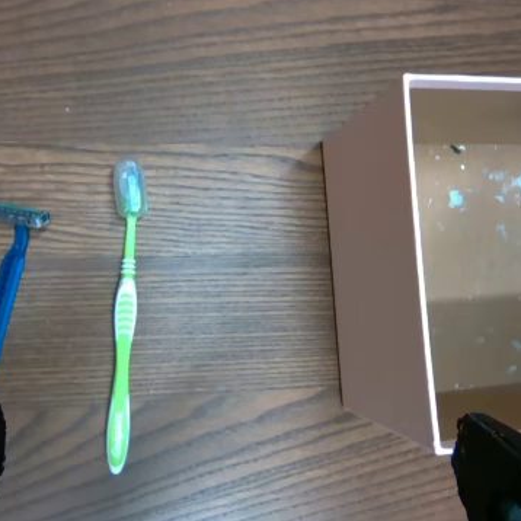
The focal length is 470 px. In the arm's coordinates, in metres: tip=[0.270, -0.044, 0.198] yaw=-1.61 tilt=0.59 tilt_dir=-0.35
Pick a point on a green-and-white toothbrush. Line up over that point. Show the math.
Green-and-white toothbrush: at (127, 173)
Spot straight below the gripper: (157, 347)
Error right in the image ≈ -0.022 m
Error up in the image ≈ 0.102 m
Image right, in the arm's axes = (cos(yaw), sin(yaw)) = (cos(-1.61), sin(-1.61)) = (-0.039, -0.999)
Image up, in the arm's axes = (-sin(yaw), cos(yaw)) = (0.999, -0.039)
Move = error right × image right + error up × image up = -0.022 × (-0.039, -0.999) + 0.102 × (0.999, -0.039) = (0.103, 0.018) m
Goal = tip + move = (0.270, -0.044) + (0.103, 0.018) = (0.373, -0.026) m
Distance to move = √(0.103² + 0.018²) = 0.105 m
Already lined up (within 0.02 m)? 0.105 ≥ 0.02, so no
